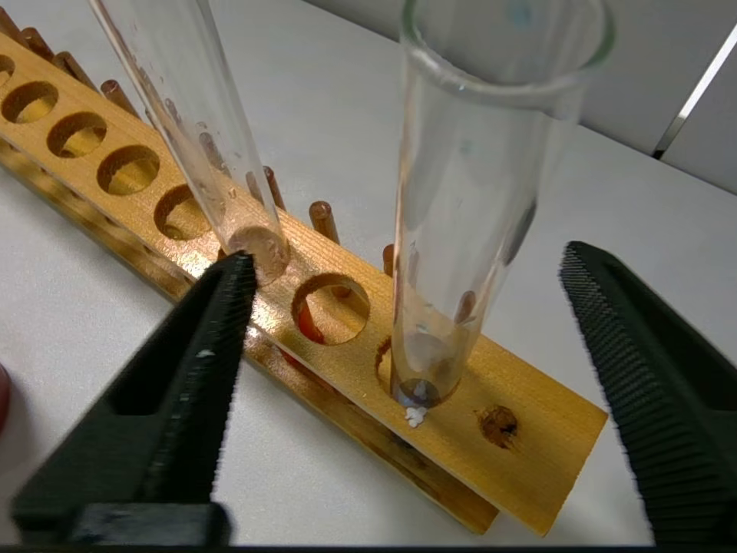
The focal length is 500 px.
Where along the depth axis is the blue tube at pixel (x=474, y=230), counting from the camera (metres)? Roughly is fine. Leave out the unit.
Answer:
0.06
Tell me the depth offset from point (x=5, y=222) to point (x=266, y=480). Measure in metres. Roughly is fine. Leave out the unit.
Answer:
-0.07
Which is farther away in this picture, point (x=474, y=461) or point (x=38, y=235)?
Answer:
point (x=38, y=235)
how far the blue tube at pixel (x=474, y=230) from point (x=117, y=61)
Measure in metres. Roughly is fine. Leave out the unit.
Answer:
0.36
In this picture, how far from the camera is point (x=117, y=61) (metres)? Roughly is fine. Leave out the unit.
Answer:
0.34
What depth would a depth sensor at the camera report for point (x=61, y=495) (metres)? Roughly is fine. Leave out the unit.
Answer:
0.07
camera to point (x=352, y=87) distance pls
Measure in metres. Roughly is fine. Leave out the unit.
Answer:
0.31
